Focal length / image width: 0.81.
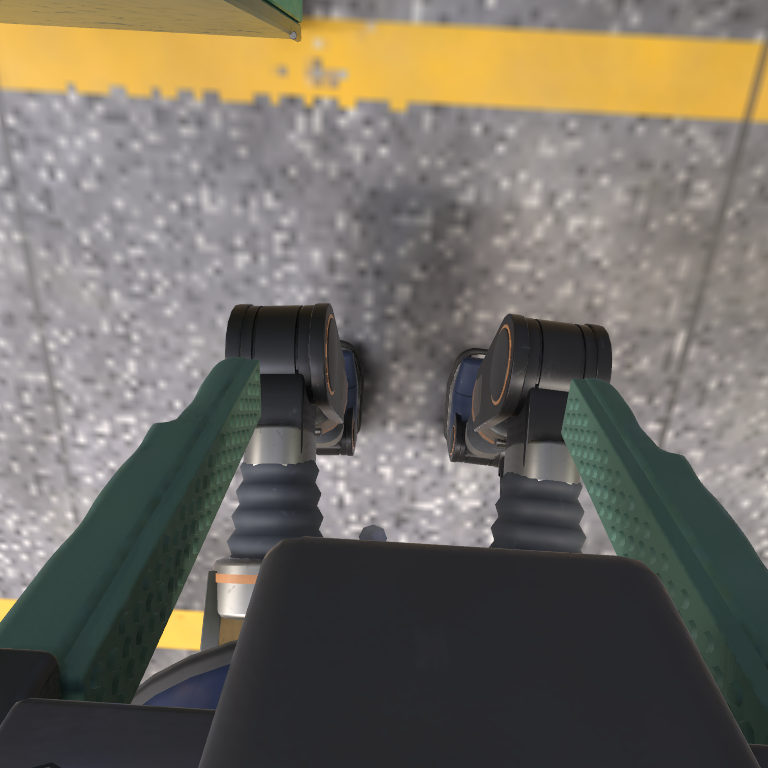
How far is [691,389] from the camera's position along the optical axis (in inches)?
43.24

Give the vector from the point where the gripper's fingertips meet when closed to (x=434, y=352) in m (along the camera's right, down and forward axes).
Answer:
(0.079, -0.058, 0.917)

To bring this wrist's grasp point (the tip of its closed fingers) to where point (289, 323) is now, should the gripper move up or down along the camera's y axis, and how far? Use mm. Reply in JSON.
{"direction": "up", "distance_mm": 66}

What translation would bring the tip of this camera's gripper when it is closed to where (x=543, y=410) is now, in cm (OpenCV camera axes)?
(15.3, 2.3, 46.8)

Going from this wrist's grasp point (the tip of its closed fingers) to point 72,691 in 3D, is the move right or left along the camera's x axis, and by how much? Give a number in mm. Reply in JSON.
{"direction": "left", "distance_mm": 45}

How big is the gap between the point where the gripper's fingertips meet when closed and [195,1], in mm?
483

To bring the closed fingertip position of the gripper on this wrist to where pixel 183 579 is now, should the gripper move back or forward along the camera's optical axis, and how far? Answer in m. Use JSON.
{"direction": "back", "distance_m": 0.059}

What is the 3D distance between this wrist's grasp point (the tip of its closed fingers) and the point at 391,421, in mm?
978

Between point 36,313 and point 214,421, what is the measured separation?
1.107 meters

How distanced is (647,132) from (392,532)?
824mm

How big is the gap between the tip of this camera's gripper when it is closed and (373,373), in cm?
93.8

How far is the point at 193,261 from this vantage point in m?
1.033

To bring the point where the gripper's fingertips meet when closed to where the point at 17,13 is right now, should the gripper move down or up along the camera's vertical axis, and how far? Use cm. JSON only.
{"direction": "up", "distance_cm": 40.6}

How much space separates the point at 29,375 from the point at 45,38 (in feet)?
1.806

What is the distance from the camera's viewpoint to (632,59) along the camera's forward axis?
2.925 ft

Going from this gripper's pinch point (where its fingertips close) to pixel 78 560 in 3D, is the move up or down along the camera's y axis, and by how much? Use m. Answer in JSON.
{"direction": "down", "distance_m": 0.022}

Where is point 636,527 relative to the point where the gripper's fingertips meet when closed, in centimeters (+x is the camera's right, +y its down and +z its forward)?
(3.9, 2.3, -5.3)

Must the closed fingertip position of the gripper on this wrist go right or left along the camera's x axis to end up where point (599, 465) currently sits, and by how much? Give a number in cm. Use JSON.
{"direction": "right", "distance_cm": 4.0}

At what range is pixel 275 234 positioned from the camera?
1011 mm

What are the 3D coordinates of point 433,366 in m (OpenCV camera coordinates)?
(0.086, -0.030, 1.097)
